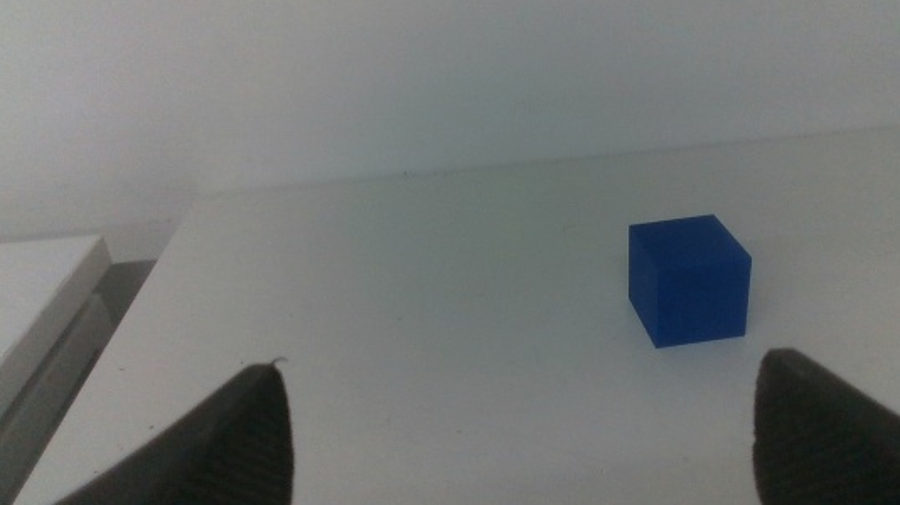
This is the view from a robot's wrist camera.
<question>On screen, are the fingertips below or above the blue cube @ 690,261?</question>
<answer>below</answer>
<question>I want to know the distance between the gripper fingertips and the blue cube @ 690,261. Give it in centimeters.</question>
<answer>28.5</answer>
